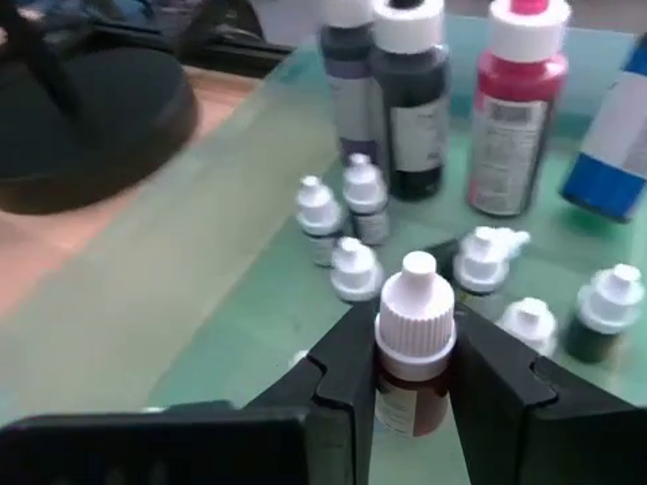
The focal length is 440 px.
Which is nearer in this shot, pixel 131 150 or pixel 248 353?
pixel 248 353

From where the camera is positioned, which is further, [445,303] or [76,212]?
[76,212]

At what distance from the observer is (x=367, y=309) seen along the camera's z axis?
9.8cm

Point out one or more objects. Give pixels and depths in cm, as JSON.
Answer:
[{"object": "tall bottles", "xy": [515, 108], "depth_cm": 16.9}]

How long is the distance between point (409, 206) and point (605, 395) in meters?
0.181

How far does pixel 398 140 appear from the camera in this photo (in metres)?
0.202

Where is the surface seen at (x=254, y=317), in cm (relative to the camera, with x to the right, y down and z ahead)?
(-3.1, 3.5, 20.7)

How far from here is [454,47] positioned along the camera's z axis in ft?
0.776

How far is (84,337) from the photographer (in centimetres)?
21.9

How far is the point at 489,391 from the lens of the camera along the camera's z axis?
0.068m

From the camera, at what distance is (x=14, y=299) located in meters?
0.243

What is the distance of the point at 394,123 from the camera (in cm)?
19.6

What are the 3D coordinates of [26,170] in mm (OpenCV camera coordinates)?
(-170, -42, 270)

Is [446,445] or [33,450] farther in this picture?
[446,445]

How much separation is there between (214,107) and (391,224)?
0.182 m

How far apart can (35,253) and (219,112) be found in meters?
0.148

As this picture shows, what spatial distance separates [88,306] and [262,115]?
0.129m

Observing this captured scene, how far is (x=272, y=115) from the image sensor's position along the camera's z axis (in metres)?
0.221
